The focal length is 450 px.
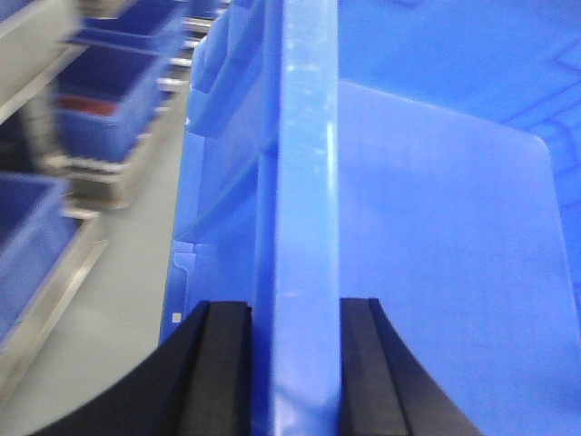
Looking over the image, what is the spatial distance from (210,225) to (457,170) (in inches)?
8.06

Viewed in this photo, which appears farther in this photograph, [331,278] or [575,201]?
[575,201]

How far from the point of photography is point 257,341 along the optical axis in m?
0.102

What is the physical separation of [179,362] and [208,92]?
0.213 m

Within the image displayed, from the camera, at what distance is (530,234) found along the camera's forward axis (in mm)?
367

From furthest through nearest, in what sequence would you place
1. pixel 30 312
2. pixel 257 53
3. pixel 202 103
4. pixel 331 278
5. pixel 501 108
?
pixel 30 312 → pixel 501 108 → pixel 202 103 → pixel 257 53 → pixel 331 278

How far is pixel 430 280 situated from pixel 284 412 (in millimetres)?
257

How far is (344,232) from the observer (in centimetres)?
31.8

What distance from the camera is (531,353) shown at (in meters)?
0.336

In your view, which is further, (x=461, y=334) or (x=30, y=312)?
(x=30, y=312)

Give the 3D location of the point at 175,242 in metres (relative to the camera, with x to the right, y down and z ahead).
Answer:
(-0.060, 0.026, 0.258)

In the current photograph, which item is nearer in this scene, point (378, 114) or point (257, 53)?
point (257, 53)

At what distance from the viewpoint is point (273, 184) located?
0.123m

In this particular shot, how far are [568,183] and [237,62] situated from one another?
29.9cm

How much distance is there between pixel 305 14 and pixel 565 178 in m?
0.329

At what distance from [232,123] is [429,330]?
19.6cm

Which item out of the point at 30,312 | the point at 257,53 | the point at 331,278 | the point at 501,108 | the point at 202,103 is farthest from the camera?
the point at 30,312

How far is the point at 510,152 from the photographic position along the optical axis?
374 millimetres

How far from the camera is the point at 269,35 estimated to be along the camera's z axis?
6.08 inches

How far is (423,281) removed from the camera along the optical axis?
1.049 ft

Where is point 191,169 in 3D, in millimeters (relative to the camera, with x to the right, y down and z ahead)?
(-55, -18, 279)

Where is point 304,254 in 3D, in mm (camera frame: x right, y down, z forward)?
(6, 13, 105)

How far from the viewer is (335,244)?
108 millimetres
